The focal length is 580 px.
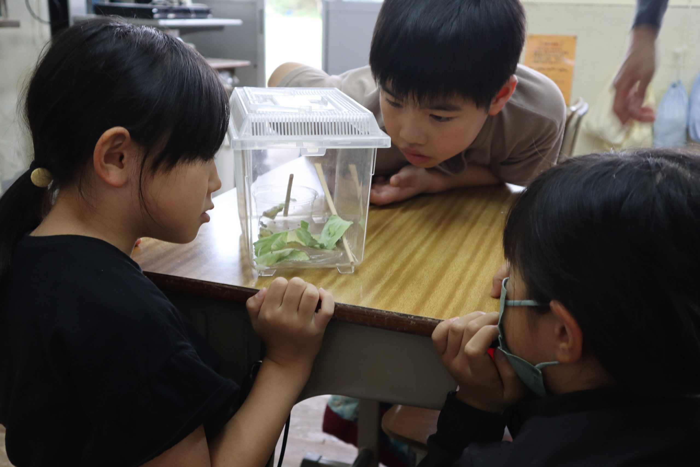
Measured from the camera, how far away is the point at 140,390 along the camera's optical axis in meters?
0.60

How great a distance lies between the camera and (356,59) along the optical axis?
10.4ft

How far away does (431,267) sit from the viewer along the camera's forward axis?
0.88 metres

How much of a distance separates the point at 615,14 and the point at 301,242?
2655 millimetres

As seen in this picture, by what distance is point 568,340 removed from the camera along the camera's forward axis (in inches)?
23.6

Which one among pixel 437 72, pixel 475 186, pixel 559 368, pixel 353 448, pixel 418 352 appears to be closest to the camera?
pixel 559 368

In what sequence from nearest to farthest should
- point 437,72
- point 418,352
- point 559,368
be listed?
point 559,368 → point 418,352 → point 437,72

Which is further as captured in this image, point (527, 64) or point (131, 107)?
point (527, 64)

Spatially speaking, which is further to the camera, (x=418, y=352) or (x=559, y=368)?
(x=418, y=352)

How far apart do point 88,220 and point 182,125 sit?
0.52ft

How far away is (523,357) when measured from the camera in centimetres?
67

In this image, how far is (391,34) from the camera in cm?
108

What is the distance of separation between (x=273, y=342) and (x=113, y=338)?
22 cm

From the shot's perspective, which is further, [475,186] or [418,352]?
[475,186]

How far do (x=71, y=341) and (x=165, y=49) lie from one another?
348 mm

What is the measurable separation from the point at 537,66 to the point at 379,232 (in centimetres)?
239

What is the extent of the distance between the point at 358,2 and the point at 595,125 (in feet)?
4.47

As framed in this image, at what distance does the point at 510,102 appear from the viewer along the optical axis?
1258 millimetres

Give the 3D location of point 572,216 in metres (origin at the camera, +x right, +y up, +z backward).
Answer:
(0.21, 0.02, -0.56)

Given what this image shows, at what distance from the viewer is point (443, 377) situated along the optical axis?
769 millimetres

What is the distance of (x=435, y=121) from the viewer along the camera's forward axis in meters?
1.11

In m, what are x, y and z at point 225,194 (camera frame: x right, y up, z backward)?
(-0.26, 0.08, -1.22)

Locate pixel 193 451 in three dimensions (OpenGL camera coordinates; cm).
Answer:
(-17, -24, -65)
